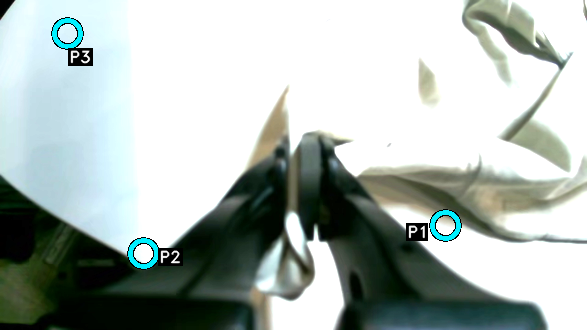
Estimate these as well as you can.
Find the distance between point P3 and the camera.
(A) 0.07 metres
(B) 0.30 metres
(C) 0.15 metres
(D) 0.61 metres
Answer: (C)
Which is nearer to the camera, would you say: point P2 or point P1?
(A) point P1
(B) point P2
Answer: (B)
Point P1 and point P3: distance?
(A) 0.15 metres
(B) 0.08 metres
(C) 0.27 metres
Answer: (C)
